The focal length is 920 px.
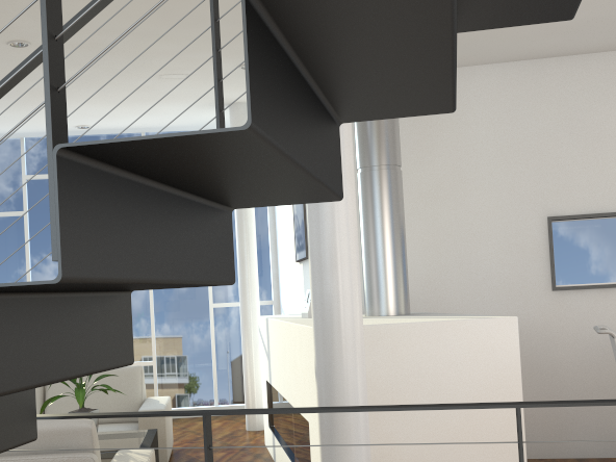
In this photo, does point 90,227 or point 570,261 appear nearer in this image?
point 90,227

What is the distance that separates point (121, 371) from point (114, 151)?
193 inches

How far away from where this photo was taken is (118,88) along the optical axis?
6119mm

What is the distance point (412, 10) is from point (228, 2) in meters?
3.43

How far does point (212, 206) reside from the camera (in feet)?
6.11

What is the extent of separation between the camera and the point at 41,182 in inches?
300

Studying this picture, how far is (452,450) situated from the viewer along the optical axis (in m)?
3.38

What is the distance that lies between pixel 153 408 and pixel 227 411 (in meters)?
3.41

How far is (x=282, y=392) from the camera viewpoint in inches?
184

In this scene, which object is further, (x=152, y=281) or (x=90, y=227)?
(x=152, y=281)

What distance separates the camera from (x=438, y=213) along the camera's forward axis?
528 cm

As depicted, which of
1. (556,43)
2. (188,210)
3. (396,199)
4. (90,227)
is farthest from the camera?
(556,43)

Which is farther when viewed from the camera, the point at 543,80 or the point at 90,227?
the point at 543,80

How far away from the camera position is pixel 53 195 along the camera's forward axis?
1116 millimetres

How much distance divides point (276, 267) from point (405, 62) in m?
6.28

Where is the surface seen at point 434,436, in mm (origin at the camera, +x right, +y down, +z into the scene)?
(459, 749, 3374)

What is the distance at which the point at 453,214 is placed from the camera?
527 centimetres

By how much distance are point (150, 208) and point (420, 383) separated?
83.2 inches

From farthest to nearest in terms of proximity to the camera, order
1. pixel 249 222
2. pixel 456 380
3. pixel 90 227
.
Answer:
pixel 249 222
pixel 456 380
pixel 90 227

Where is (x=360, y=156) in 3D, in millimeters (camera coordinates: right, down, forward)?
(252, -360, 4530)

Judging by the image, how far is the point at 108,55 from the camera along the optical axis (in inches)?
208

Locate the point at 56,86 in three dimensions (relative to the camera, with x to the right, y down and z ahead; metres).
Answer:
(-0.32, -0.18, 1.15)

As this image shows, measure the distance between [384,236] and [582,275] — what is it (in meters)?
1.40
